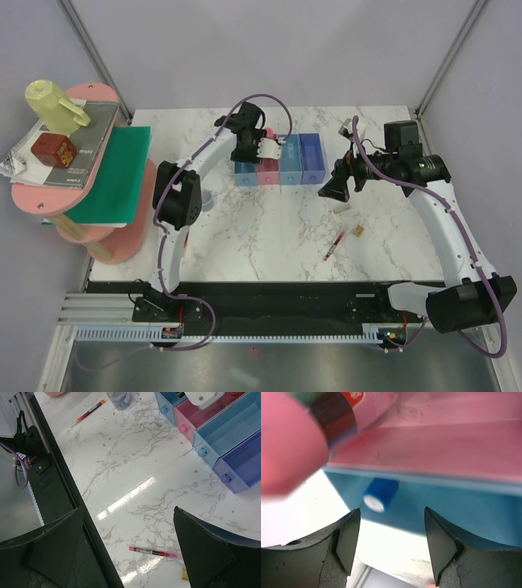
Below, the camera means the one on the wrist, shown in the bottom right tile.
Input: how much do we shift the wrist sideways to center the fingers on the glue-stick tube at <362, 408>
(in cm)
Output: Roughly 1.7 centimetres left for the glue-stick tube at <362, 408>.
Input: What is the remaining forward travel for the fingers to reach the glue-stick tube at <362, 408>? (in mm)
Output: That'd be 21 millimetres.
